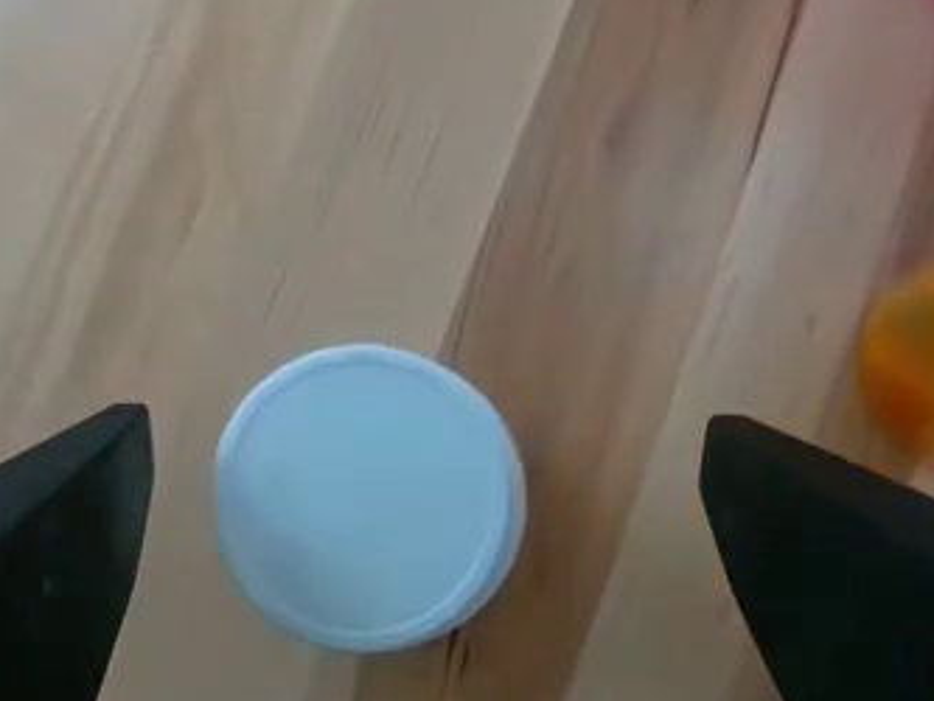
left/right distance from the fingertips to the white cap near (368, 466)
(in centimeters) No need to be exact.
=> 1 centimetre left
